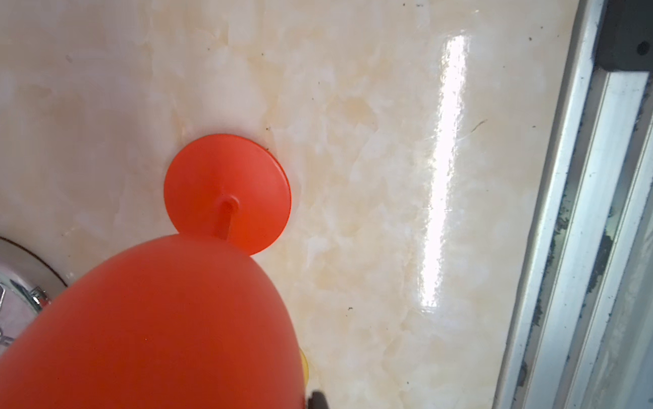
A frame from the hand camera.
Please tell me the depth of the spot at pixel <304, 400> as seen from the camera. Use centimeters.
approx. 8 centimetres

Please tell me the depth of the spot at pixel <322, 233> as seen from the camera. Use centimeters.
approx. 22 centimetres

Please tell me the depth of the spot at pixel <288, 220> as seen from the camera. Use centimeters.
approx. 21 centimetres

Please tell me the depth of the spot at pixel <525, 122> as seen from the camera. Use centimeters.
approx. 20 centimetres

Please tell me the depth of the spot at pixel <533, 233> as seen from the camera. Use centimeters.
approx. 22 centimetres

